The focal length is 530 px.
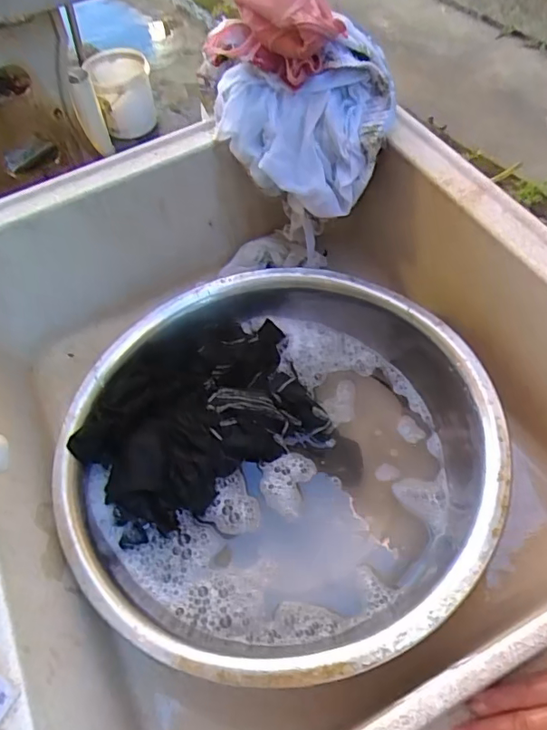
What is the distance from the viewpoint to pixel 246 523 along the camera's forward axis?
1.725 feet

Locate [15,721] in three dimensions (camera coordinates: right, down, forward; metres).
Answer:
(-0.152, 0.210, 0.315)

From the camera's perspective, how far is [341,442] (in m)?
0.569

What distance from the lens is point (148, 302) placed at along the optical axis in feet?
2.331

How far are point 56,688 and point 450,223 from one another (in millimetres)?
521

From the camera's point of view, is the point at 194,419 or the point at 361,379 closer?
the point at 194,419

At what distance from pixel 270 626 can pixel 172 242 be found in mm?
449

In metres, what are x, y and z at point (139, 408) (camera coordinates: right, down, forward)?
(-0.134, 0.043, 0.536)

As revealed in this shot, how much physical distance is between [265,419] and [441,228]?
273 millimetres

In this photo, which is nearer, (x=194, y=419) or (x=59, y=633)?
(x=59, y=633)

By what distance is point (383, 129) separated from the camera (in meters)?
0.538

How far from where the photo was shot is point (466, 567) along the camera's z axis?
16.31 inches

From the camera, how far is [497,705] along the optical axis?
14.16 inches

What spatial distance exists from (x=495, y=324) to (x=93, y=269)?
18.03 inches

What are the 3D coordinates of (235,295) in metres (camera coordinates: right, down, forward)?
(-0.045, -0.082, 0.630)

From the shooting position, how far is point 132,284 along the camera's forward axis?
2.236 ft

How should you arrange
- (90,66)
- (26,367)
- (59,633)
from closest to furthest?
1. (59,633)
2. (26,367)
3. (90,66)

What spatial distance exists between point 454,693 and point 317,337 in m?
0.390

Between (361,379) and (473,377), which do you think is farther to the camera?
(361,379)

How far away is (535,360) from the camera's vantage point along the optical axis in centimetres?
51.9

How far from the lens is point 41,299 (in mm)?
625

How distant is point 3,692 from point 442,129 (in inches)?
81.53

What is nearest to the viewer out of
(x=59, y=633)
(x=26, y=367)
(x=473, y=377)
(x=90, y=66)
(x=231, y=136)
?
(x=59, y=633)
